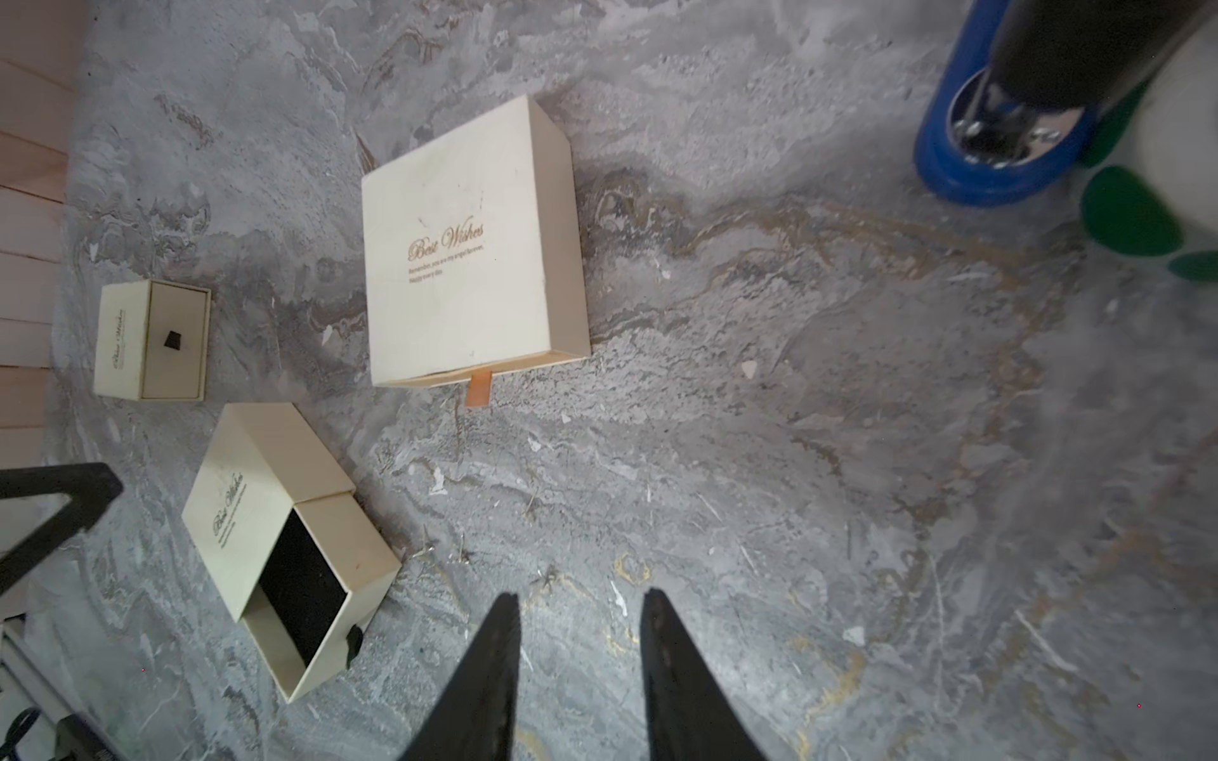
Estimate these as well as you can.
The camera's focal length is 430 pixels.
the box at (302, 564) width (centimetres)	9
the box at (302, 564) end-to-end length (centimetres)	14
